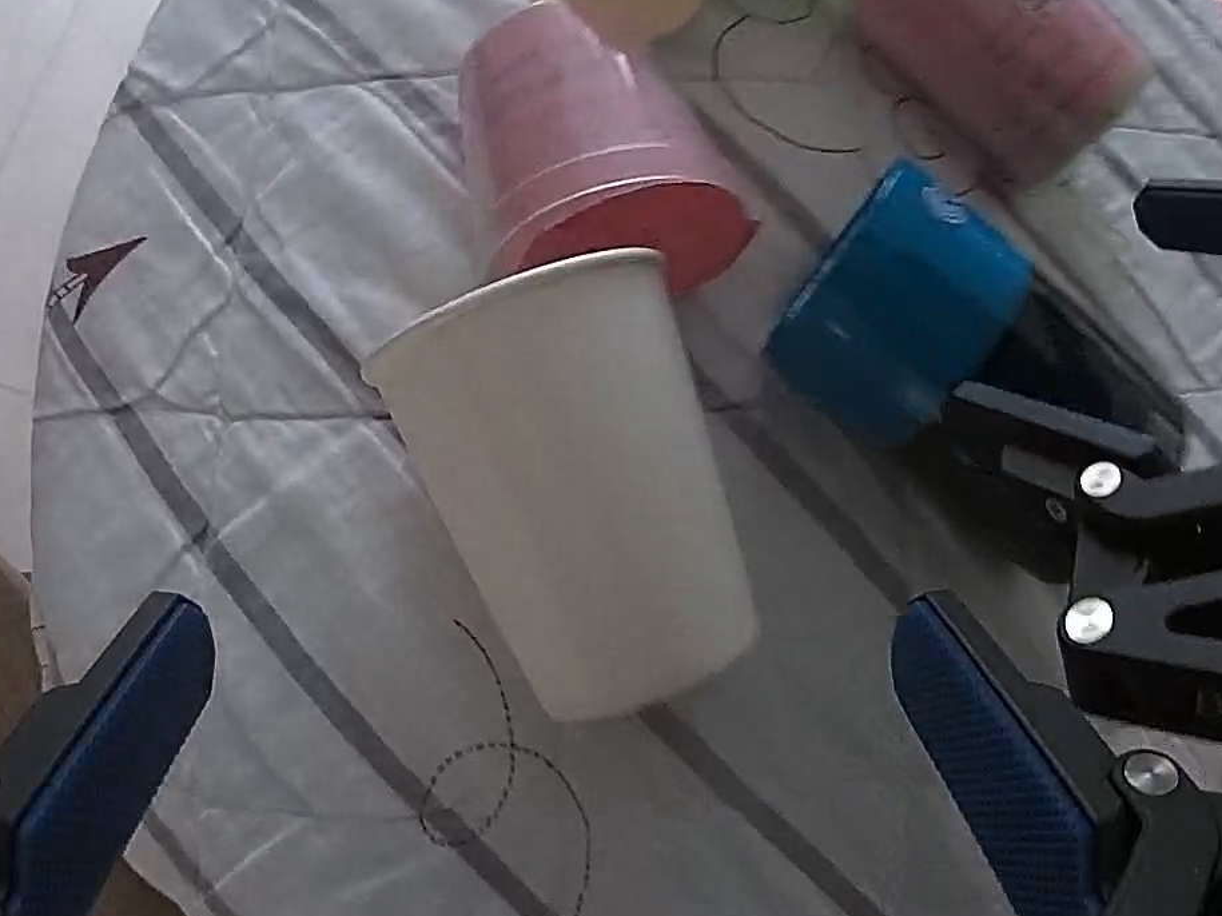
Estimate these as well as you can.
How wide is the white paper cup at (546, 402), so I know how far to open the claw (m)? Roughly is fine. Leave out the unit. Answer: 0.06
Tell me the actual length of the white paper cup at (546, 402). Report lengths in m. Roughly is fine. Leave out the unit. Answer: 0.09
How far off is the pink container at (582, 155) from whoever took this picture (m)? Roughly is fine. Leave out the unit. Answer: 0.18
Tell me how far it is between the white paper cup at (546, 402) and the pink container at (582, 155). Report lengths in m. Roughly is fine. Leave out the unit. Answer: 0.06
